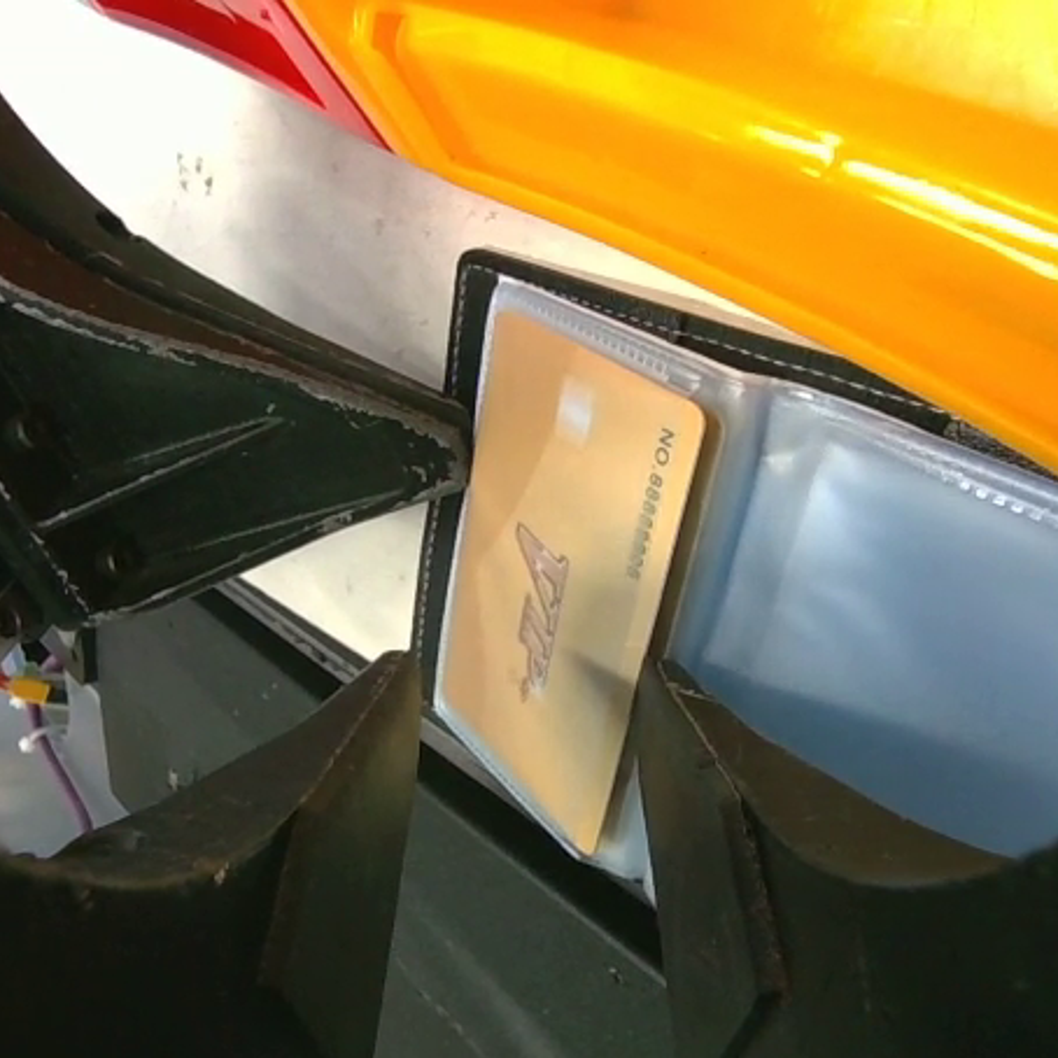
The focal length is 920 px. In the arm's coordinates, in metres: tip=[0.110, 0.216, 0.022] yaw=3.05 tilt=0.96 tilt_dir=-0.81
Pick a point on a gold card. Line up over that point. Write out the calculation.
Gold card: at (588, 448)
Spot straight below the gripper: (589, 648)
Error right in the image ≈ -0.003 m
Error up in the image ≈ 0.034 m
Image right, in the arm's axes = (cos(yaw), sin(yaw)) = (cos(3.05), sin(3.05)) = (-0.996, 0.091)
Image up, in the arm's axes = (-sin(yaw), cos(yaw)) = (-0.091, -0.996)
Move = error right × image right + error up × image up = -0.003 × (-0.996, 0.091) + 0.034 × (-0.091, -0.996) = (0.000, -0.034) m
Goal = tip + move = (0.110, 0.216) + (0.000, -0.034) = (0.110, 0.182) m
Distance to move = √(0.000² + (-0.034)²) = 0.034 m
Lined up to begin with (within 0.02 m)? 0.034 ≥ 0.02, so no
